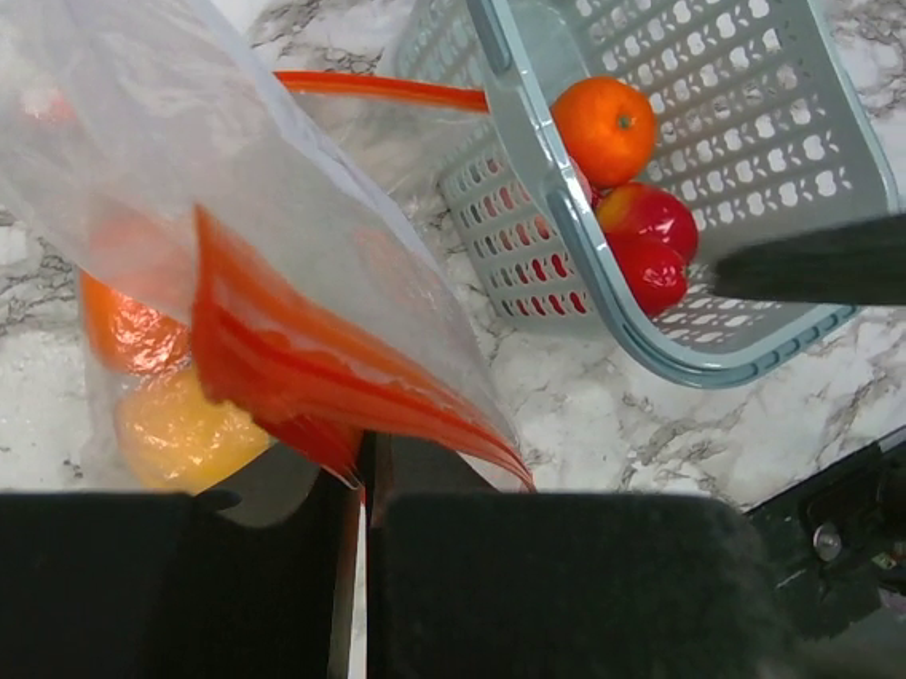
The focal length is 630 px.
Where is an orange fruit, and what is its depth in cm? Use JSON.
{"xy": [603, 129], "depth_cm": 41.2}
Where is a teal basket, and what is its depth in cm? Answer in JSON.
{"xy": [523, 153], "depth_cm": 29.1}
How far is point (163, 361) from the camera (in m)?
0.32
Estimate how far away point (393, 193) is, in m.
0.43
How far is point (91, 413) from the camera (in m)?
0.36
